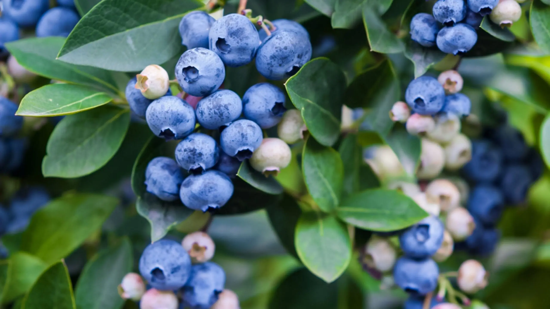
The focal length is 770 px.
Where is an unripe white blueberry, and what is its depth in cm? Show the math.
Pixel: (271, 156)
Edges: (252, 167), (288, 146)
Span in pixels = √((288 - 252)² + (167 - 146)²) = 42 px
Physical span ≈ 1.1 cm
Distance = focal length · physical span / span in pixels = 770 · 1.1 / 42 = 20.2 cm
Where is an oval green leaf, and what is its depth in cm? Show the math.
Pixel: (84, 142)
Edges: (42, 171), (129, 111)
Span in pixels = √((129 - 42)² + (171 - 111)²) = 106 px
Physical span ≈ 3.1 cm
Distance = focal length · physical span / span in pixels = 770 · 3.1 / 106 = 22.5 cm
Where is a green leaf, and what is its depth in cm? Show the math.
Pixel: (55, 68)
Edges: (8, 43), (118, 89)
Span in pixels = √((118 - 8)² + (89 - 43)²) = 119 px
Physical span ≈ 3.6 cm
Distance = focal length · physical span / span in pixels = 770 · 3.6 / 119 = 23.3 cm
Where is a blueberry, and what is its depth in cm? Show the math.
Pixel: (283, 54)
Edges: (257, 69), (308, 39)
Span in pixels = √((308 - 257)² + (69 - 39)²) = 59 px
Physical span ≈ 1.6 cm
Distance = focal length · physical span / span in pixels = 770 · 1.6 / 59 = 20.9 cm
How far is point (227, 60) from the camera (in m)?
0.204
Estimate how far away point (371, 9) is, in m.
0.218
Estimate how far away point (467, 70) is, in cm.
26.4
